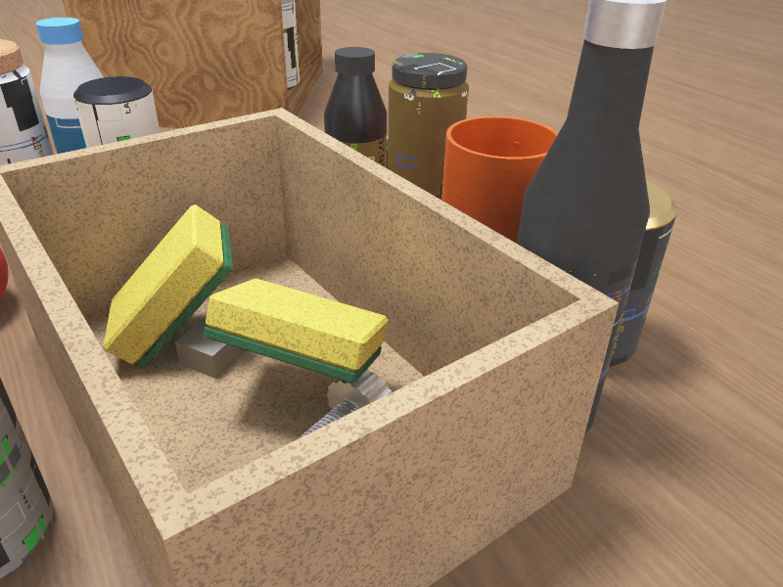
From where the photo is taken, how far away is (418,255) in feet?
1.24

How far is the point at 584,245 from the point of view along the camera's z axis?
30.2 centimetres

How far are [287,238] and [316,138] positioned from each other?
0.365 feet

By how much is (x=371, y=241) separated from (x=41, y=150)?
0.31 metres

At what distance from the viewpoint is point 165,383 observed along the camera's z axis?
0.41 m

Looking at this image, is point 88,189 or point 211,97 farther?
point 211,97

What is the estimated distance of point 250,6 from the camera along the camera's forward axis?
689mm

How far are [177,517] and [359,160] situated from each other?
0.26 metres

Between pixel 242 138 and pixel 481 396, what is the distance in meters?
0.29

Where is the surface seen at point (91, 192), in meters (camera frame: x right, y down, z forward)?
(-0.189, -0.064, 0.415)

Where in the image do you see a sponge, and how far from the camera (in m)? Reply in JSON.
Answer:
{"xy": [297, 328], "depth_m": 0.338}

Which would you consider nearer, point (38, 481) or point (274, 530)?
point (274, 530)

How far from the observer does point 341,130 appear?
0.50m

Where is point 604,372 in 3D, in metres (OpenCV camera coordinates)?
(0.116, 0.043, 0.358)

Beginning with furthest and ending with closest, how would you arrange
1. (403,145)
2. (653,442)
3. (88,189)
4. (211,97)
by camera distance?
(211,97) → (403,145) → (88,189) → (653,442)

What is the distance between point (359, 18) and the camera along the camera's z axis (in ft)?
4.17

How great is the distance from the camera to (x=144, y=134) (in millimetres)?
475

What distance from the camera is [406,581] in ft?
0.94
